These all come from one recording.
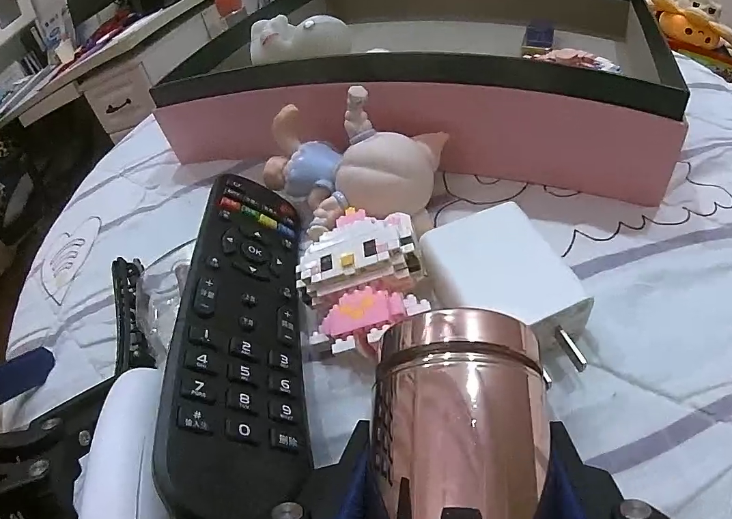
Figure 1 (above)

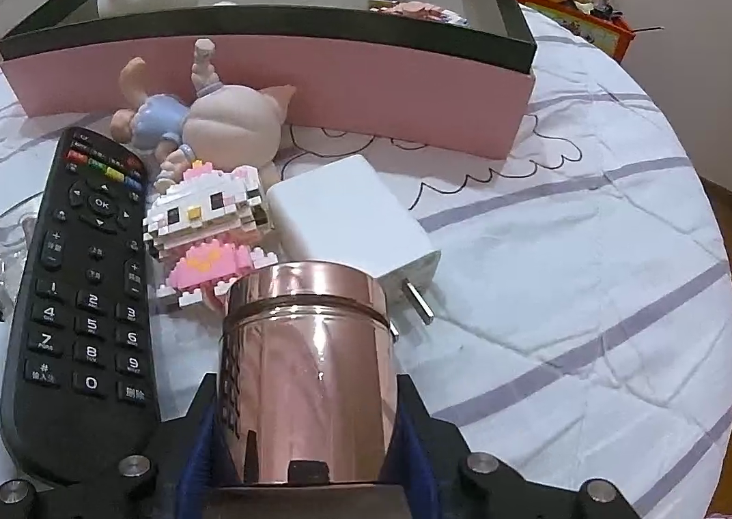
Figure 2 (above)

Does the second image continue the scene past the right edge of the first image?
Yes.
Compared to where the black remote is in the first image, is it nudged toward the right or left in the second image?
Left.
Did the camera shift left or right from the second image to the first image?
Left.
